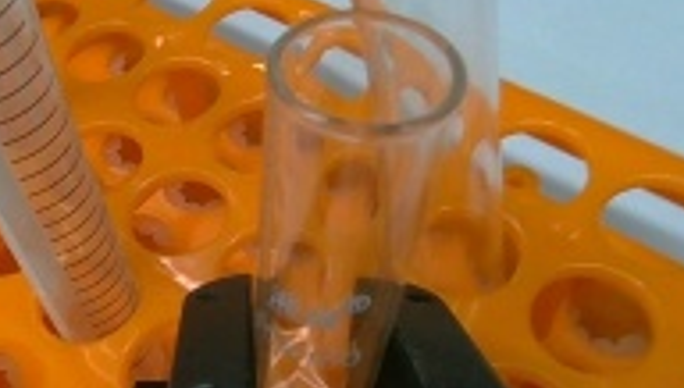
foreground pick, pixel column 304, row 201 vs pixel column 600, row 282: Pixel column 304, row 201.
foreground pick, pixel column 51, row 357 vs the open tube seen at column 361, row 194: The open tube seen at column 361, row 194.
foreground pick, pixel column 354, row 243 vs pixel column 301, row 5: Pixel column 354, row 243.
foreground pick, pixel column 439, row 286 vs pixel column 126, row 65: Pixel column 439, row 286.
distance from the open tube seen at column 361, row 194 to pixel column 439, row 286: 2.5 inches.
